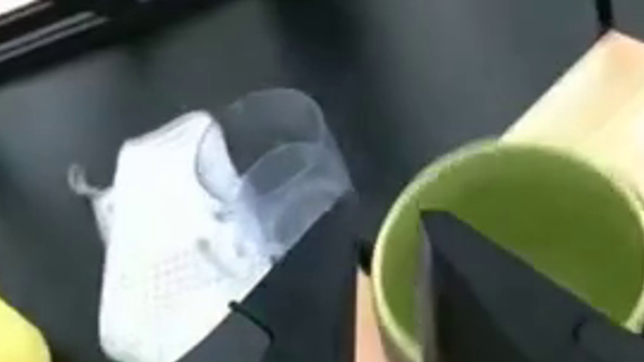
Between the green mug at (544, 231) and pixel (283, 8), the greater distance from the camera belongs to pixel (283, 8).
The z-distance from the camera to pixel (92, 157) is 56.5 cm.
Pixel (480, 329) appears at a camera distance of 7.8 cm.
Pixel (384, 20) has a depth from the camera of 54.8 cm.
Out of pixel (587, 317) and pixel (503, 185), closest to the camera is pixel (587, 317).
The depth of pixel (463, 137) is 46.4 cm.
